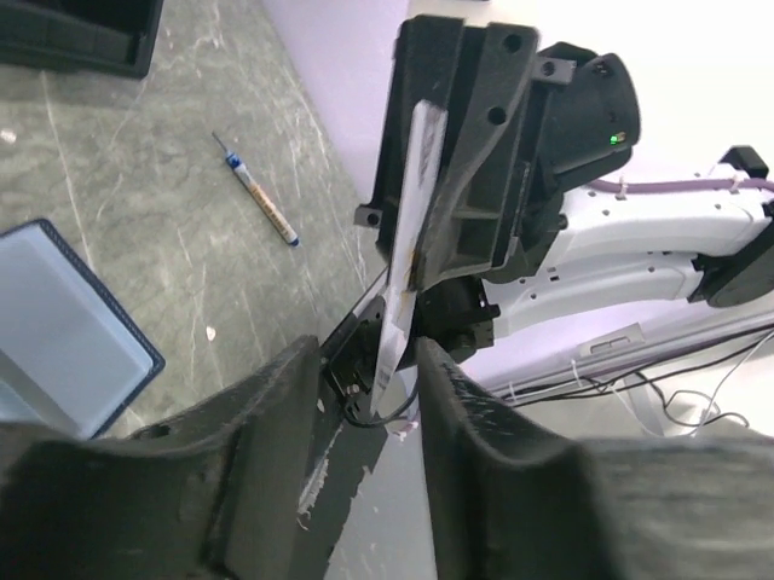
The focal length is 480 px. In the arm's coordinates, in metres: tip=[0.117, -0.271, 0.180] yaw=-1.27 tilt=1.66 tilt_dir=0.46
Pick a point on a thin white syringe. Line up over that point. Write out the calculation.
Thin white syringe: pixel (258, 190)
Where the gripper would land: (47, 485)
Offset right in the image ≈ 0.021 m
Offset up in the image ≈ 0.297 m
Image right, in the arm's axes = (cos(yaw), sin(yaw)) = (cos(-1.27), sin(-1.27)) = (0.296, -0.955)
Image up, in the arm's axes = (-sin(yaw), cos(yaw)) = (0.955, 0.296)
Move = offset right · image right + offset up · image up = 0.021 · (0.296, -0.955) + 0.297 · (0.955, 0.296) = (0.290, 0.068) m
Goal = tip + move = (0.117, -0.271) + (0.290, 0.068) = (0.407, -0.203) m
Length of the move = √(0.290² + 0.068²) = 0.298 m
Lined up to begin with (within 0.02 m)? 0.298 ≥ 0.02, so no
